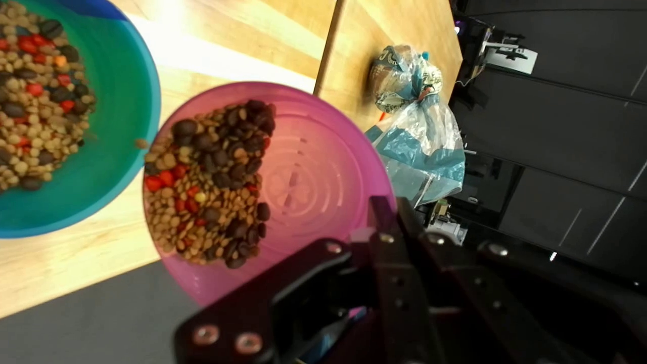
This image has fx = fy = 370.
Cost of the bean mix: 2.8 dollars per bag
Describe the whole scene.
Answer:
Two round plastic bowls holding mixed beans and small red pieces sit at a light wooden surface, with a dark gripper reaching over one of them. A clear plastic bag lies further along the wood. Dark flooring and some equipment can be seen around the edges.
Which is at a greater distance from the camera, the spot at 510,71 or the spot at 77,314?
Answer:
spot at 510,71
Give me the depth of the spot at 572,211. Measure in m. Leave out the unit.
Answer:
4.8
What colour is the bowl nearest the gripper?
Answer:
The bowl nearest the gripper is pink.
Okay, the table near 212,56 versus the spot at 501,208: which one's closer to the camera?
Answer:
table near 212,56
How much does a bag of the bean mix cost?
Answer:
2.8 dollars
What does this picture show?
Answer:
A robot gripper is at a pink bowl holding a mix of beans and other small pieces, next to another bowl on a wooden table.
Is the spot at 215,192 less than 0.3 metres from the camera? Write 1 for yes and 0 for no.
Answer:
1
